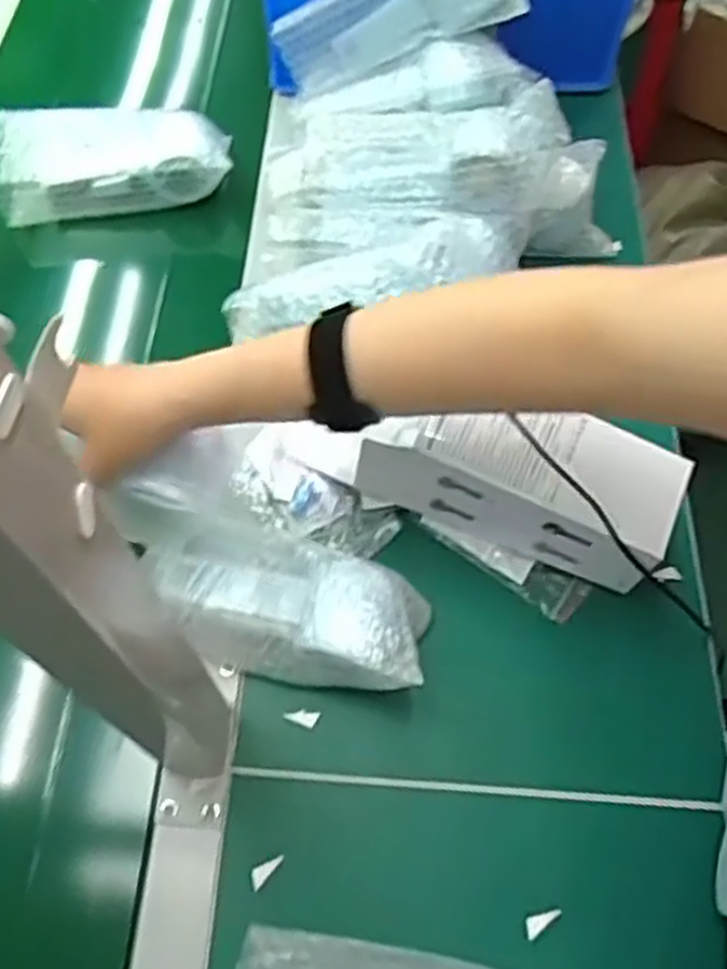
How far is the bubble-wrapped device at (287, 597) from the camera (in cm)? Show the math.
Edges: (141, 558), (421, 639)
Actual size ~ 18.5 cm
Size in pixels = sqrt((421 - 141)**2 + (639 - 558)**2) = 291 px
Focal length ~ 840 px
Distance = focal length * actual size / size in pixels = 840 * 18.5 / 291 = 53.4 cm
